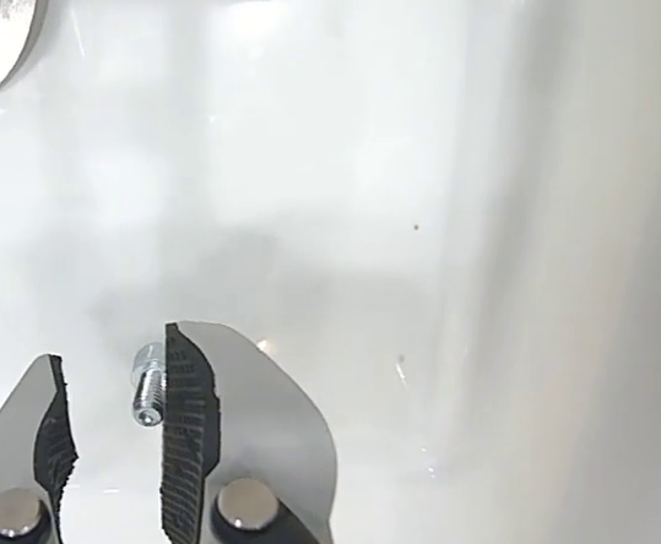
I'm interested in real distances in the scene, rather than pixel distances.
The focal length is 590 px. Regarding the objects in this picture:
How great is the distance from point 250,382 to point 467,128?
65mm

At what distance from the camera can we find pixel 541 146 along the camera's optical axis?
13.0 centimetres

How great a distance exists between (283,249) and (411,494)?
0.088m

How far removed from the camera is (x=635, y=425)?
5.99 inches

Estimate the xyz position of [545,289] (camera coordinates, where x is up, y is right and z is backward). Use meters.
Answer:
(-0.005, 0.046, -0.145)

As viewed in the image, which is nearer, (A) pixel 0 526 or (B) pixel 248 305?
(A) pixel 0 526

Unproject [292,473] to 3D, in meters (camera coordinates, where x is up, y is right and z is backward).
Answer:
(-0.033, -0.006, -0.094)

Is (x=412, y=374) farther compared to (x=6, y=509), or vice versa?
(x=412, y=374)

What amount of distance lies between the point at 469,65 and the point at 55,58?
0.077 meters

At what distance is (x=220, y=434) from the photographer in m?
0.095

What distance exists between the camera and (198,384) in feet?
0.347

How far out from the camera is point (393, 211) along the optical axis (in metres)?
0.132

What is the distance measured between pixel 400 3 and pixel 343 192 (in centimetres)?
3.5

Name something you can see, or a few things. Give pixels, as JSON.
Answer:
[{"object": "silver bolt", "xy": [144, 393]}]

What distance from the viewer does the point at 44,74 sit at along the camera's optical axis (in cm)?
11.0

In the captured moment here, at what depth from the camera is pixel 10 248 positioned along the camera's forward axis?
12.4 centimetres

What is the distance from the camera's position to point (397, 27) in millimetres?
117

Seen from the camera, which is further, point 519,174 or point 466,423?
point 466,423
